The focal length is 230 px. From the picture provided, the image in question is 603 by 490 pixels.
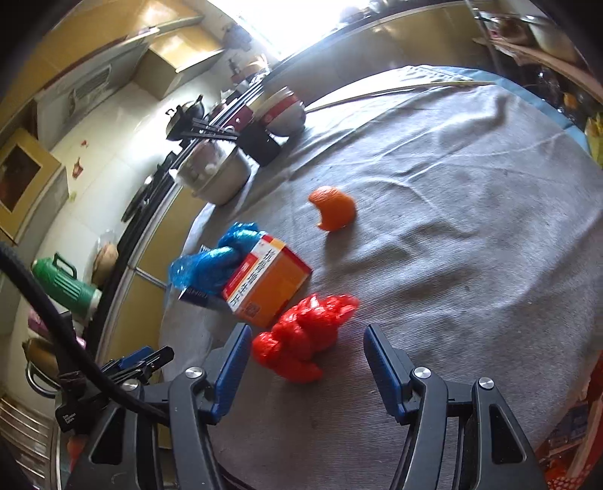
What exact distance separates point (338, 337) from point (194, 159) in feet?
1.647

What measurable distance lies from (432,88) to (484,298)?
1.244 feet

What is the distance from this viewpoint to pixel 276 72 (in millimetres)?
1110

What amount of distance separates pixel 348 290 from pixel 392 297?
0.142 feet

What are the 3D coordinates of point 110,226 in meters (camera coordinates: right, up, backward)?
(-1.041, 0.207, -0.905)

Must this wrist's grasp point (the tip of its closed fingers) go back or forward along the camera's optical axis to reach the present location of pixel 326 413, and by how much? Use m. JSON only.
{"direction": "forward", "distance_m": 0.028}

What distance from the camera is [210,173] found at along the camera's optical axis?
0.479m

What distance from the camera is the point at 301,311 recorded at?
17.3cm

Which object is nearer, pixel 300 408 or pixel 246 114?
pixel 300 408

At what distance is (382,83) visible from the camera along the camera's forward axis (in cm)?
39.7

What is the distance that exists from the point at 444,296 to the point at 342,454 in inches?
5.57

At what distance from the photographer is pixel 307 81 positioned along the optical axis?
3.786ft

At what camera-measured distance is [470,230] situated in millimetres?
154

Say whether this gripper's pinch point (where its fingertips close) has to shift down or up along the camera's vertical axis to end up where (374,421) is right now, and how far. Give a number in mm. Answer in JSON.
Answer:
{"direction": "down", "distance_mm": 74}

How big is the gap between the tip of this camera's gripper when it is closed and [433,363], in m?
0.090

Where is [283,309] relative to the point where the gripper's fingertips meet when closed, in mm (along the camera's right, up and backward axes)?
(-24, -10, -113)

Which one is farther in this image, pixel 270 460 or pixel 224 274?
pixel 224 274

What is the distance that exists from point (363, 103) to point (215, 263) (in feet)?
1.422

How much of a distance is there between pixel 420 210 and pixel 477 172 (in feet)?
0.253

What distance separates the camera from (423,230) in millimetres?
184

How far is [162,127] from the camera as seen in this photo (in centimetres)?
116.2

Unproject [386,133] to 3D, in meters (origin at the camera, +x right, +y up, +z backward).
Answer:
(0.120, 0.195, -0.290)

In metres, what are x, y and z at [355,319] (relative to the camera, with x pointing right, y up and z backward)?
(0.042, -0.045, -0.188)

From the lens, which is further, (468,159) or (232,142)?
(232,142)

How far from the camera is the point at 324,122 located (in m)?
0.451

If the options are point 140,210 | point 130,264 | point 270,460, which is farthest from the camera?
point 140,210

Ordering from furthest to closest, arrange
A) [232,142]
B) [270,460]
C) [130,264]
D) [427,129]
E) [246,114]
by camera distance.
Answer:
[246,114], [130,264], [232,142], [427,129], [270,460]
